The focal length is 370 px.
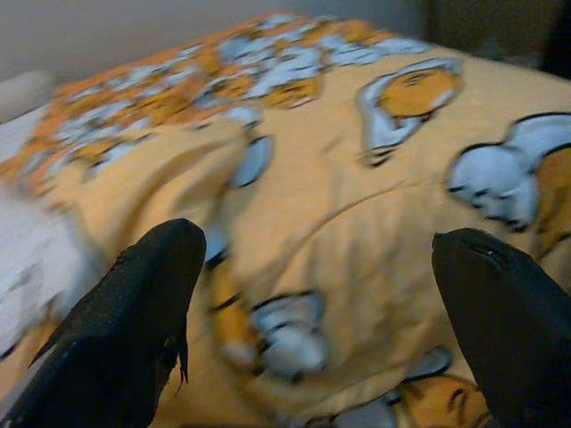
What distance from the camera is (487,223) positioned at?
398 millimetres

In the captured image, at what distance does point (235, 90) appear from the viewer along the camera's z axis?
74.6cm

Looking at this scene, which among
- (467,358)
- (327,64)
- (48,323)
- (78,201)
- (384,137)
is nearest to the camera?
(467,358)

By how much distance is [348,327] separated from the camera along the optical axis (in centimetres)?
39.1

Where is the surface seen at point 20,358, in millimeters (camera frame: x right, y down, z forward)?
(-244, 132, 329)

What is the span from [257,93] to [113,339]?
0.67 metres

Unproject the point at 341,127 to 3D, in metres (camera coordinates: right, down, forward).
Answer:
(0.072, -0.119, 0.501)

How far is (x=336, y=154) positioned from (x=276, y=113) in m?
0.17

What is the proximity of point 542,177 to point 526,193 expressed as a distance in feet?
0.09

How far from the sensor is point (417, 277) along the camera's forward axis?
398 millimetres

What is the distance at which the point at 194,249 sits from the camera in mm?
97

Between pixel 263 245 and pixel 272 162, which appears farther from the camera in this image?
pixel 272 162

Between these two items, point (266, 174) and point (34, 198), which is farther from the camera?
point (34, 198)

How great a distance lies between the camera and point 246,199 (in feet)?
1.46

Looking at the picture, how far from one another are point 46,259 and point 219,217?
17.5 cm

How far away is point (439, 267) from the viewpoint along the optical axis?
0.10m

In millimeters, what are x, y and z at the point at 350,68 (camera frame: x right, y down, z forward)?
(110, -260, 653)

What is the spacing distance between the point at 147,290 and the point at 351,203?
1.147 feet

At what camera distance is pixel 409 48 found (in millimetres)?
664

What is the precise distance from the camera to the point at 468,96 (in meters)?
0.48

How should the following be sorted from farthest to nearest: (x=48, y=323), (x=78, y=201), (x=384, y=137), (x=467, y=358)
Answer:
(x=384, y=137), (x=78, y=201), (x=48, y=323), (x=467, y=358)

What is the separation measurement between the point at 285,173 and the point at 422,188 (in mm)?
163
